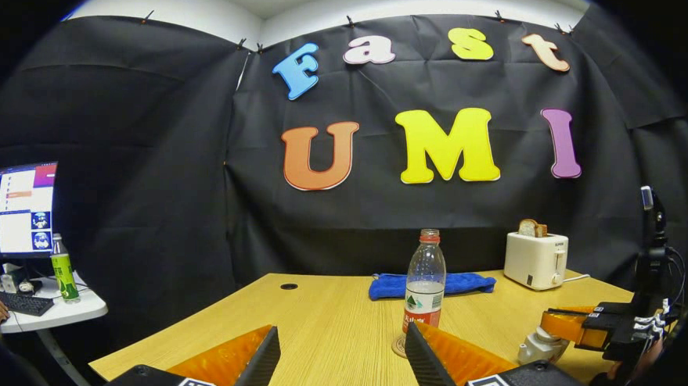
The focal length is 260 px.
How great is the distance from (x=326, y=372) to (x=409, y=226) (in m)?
0.538

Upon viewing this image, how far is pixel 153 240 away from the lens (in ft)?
2.039

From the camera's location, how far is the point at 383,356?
0.932 feet

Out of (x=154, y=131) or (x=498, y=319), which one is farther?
(x=154, y=131)

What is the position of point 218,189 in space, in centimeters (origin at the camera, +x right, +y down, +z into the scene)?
(-47.8, -2.8, 87.5)

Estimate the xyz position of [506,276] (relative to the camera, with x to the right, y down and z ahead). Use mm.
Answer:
(478, 258, 578)

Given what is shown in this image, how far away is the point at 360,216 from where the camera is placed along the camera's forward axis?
0.757 meters

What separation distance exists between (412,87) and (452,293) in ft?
2.475

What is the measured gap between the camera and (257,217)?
0.859m

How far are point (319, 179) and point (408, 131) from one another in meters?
0.335

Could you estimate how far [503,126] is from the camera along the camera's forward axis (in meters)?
0.694

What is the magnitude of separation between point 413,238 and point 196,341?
2.072 feet

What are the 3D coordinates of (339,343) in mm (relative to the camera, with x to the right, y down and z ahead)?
(-8, 269, 329)

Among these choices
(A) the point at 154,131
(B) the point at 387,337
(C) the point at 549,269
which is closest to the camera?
(B) the point at 387,337

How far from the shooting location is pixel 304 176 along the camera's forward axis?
833mm

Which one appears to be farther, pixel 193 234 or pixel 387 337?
pixel 193 234

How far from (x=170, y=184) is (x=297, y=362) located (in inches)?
29.67

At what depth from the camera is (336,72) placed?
90.4 centimetres

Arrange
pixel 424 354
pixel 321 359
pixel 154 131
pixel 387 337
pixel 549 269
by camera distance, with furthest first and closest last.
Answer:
pixel 154 131, pixel 549 269, pixel 387 337, pixel 321 359, pixel 424 354

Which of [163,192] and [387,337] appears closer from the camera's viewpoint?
[387,337]

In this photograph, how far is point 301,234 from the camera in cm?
80.1

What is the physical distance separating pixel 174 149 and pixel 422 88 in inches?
35.39

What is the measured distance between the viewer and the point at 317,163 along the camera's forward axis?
83.2 cm
